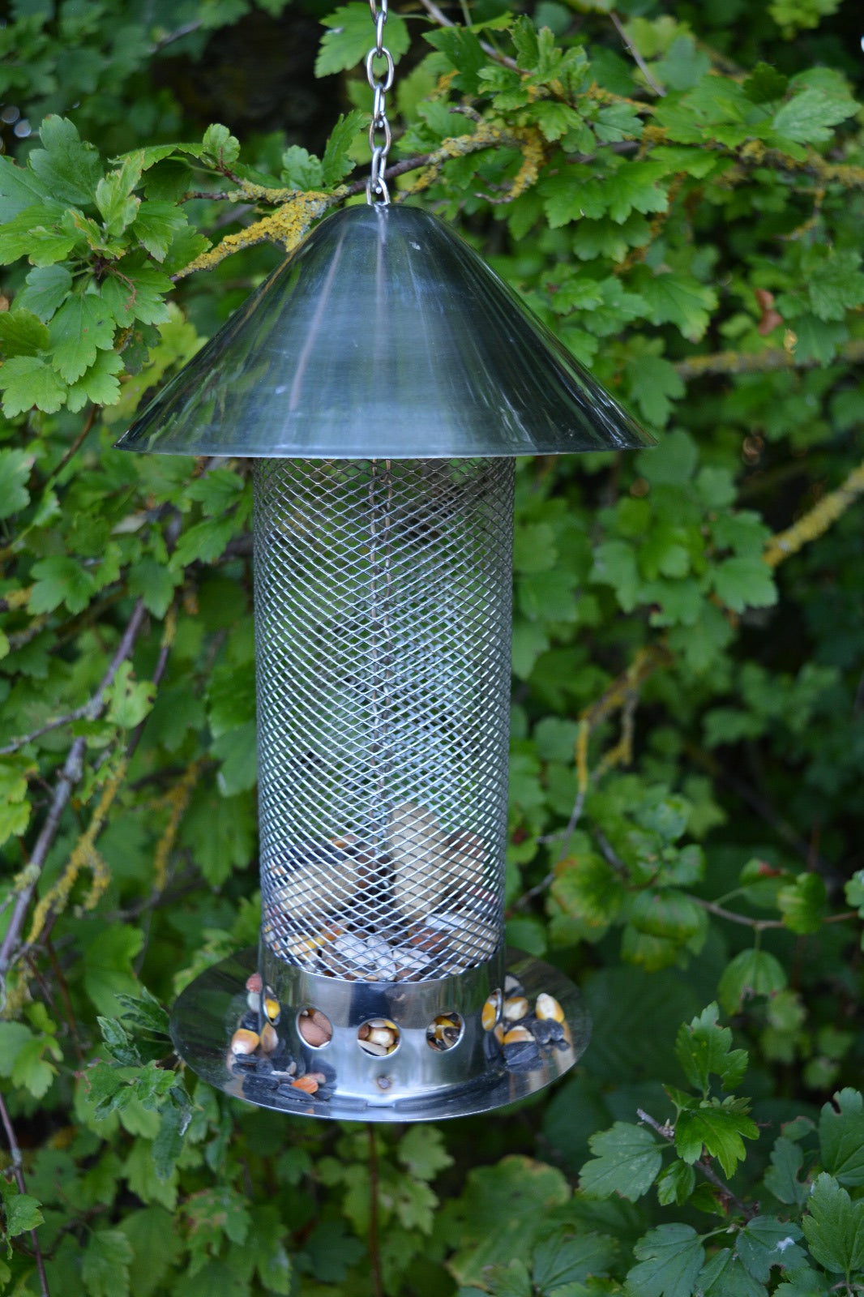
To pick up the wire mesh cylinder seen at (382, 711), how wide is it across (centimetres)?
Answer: 8.7
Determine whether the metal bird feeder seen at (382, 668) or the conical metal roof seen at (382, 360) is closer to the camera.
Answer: conical metal roof
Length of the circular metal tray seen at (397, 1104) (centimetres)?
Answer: 13.8
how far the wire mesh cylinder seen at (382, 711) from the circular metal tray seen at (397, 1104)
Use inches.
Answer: 5.2
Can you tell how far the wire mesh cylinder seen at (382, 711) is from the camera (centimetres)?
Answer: 61.7
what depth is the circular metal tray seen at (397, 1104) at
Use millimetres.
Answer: 588
